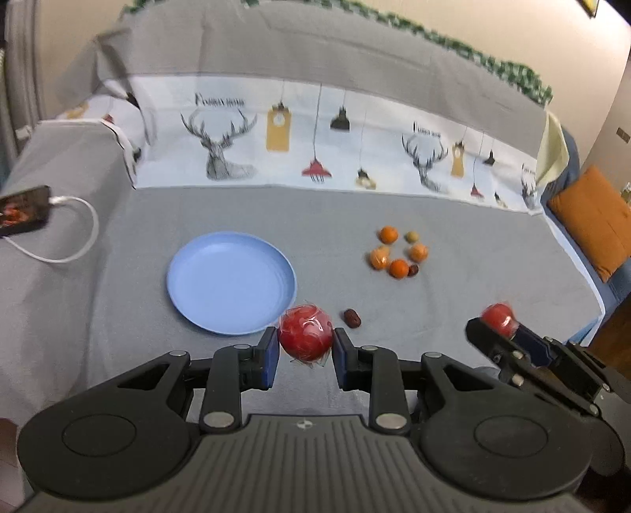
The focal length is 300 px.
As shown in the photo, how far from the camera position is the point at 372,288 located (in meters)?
0.507

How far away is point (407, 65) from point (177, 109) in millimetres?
624

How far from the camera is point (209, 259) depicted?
460 millimetres

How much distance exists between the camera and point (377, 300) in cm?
49.1

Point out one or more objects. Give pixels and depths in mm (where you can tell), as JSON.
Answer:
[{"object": "grey cover", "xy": [493, 276], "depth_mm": 610}, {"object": "pale yellow cloth", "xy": [550, 150]}, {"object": "white printed band", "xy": [315, 158]}, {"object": "orange cushion", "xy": [595, 221]}, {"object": "white cable", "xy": [96, 227]}, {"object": "phone", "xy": [23, 211]}]

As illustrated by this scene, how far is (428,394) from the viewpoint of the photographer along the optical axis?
0.259ft

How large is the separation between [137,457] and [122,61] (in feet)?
2.521

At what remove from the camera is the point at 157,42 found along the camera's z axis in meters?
0.472

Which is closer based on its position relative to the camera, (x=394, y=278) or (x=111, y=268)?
(x=111, y=268)

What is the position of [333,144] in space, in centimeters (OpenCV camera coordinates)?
(6.8, -31.6, 73.5)

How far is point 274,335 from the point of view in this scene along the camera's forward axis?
0.424 feet

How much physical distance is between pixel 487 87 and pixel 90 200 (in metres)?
1.128

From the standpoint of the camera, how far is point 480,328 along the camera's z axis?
172mm

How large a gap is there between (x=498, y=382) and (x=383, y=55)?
829mm

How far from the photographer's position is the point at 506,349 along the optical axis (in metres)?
0.147

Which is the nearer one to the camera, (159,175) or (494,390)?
(494,390)

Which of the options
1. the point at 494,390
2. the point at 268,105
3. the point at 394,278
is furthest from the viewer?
the point at 268,105

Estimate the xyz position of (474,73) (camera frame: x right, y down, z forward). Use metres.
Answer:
(0.543, -0.615, 0.690)
